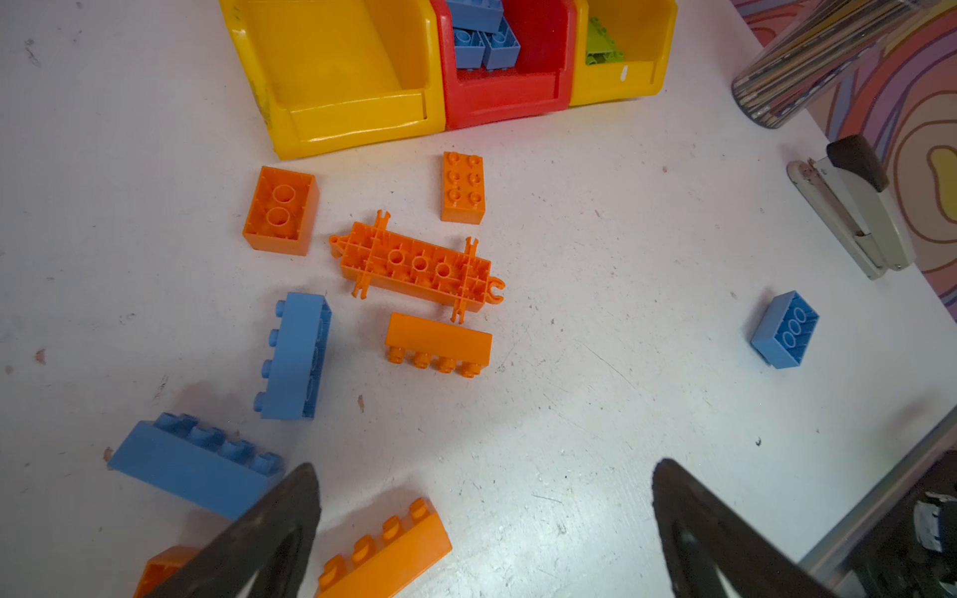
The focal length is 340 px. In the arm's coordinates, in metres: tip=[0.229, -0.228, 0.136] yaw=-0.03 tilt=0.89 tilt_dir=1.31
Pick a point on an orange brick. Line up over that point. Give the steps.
Orange brick: at (280, 221)
Where the gripper would land: (422, 463)
Error right in the image ~ -0.102 m
Error up in the image ~ 0.137 m
Image right, in the arm's axes = (cos(yaw), sin(yaw)) = (cos(-0.03), sin(-0.03)) = (1.000, -0.030)
Image up, in the arm's axes = (-sin(yaw), cos(yaw)) = (0.030, 1.000)
Move = error right * image right + error up * image up = -0.102 * (1.000, -0.030) + 0.137 * (0.030, 1.000) = (-0.098, 0.140) m
Target = tip + move = (0.229, -0.228) + (-0.098, 0.140) = (0.131, -0.088) m
Length of the move = sqrt((-0.098)**2 + 0.140**2) = 0.171 m
Lined up already (within 0.02 m)? 0.171 >= 0.02, so no
